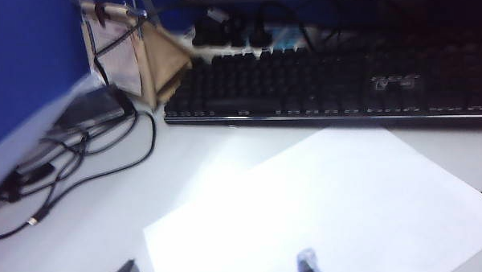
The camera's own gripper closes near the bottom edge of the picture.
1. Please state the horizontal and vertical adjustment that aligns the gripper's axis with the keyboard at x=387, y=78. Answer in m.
right: 0.159, down: 0.097
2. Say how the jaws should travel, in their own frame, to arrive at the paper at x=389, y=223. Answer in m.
right: 0.129, down: 0.170, forward: 0.175
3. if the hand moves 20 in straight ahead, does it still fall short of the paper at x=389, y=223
No
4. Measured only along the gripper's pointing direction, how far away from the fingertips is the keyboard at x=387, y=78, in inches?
13.0
